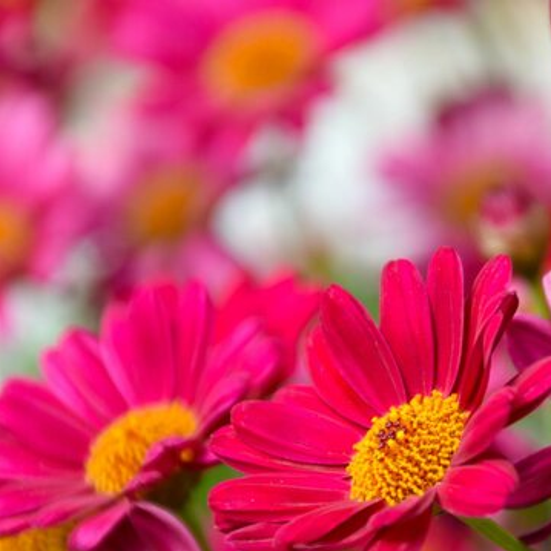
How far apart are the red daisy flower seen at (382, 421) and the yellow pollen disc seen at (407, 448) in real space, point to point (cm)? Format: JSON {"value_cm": 0.8}
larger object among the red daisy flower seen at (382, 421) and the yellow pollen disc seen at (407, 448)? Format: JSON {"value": "red daisy flower"}
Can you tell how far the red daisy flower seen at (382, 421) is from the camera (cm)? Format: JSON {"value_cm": 27.4}
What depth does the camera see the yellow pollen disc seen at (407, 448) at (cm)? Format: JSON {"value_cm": 26.8}
